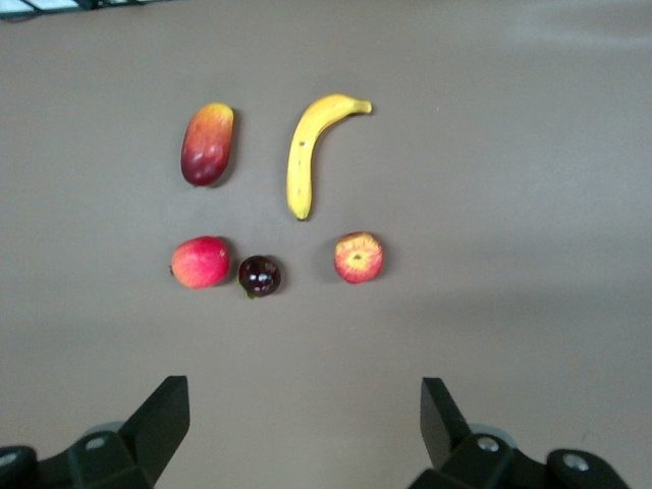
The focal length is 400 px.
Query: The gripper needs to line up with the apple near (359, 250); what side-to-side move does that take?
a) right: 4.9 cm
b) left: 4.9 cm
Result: a
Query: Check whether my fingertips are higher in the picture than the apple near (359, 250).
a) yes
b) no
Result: b
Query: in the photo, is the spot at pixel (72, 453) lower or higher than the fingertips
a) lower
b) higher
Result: a
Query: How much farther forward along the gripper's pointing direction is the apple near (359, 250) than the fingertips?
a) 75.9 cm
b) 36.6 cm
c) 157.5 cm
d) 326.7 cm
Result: b
